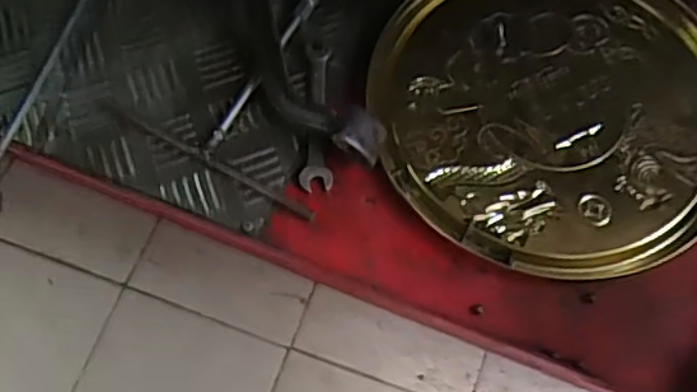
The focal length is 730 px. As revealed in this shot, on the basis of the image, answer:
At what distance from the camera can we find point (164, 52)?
0.555m

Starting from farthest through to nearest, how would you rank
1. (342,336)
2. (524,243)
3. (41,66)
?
(342,336), (41,66), (524,243)

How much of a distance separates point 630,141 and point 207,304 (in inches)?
19.11

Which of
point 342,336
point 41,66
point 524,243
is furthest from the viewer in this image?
point 342,336

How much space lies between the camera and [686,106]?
1.716 ft

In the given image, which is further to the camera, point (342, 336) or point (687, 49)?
point (342, 336)

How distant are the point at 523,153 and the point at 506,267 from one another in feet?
0.281

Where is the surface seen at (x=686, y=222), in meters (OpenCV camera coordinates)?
(0.228, 0.018, 0.491)

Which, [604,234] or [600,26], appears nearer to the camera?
[604,234]

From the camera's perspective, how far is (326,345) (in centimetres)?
78.9

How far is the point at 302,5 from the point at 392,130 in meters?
0.127

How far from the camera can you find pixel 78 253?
83.0 centimetres

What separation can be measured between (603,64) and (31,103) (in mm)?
420

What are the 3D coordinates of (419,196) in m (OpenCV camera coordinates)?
(0.049, 0.000, 0.500)

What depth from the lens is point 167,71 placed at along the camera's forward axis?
0.548 meters

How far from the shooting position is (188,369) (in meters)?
0.781

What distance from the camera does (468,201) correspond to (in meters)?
0.497

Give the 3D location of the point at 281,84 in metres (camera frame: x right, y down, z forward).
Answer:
(-0.046, -0.077, 0.506)

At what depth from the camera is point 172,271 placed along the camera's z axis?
2.683 ft

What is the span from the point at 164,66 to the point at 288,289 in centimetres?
33.7

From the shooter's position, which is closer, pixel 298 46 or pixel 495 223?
pixel 495 223

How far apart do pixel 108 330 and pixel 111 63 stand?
14.14 inches

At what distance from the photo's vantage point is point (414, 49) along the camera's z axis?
1.808ft
